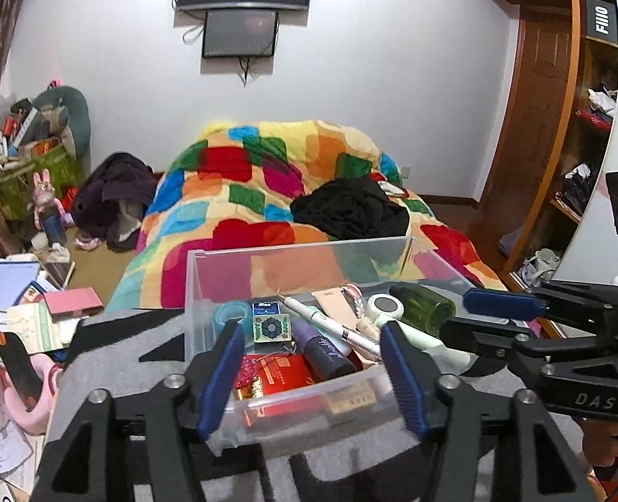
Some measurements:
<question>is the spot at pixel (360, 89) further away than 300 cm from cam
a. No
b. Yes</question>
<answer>a. No</answer>
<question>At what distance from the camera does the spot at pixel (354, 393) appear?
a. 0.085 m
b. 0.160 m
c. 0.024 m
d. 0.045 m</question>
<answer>b. 0.160 m</answer>
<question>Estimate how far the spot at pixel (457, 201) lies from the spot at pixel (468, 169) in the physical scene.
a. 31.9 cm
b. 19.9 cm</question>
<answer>a. 31.9 cm</answer>
